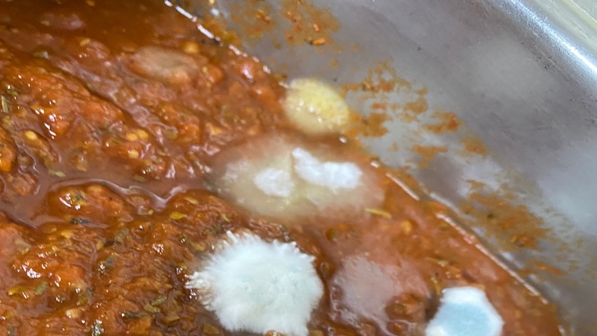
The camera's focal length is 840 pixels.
The overall length of the fuzzy white mold at pixel (297, 181) works out to 1.3 in.
From the viewpoint of this photo, the fuzzy white mold at pixel (297, 181) is 6.5 in away.
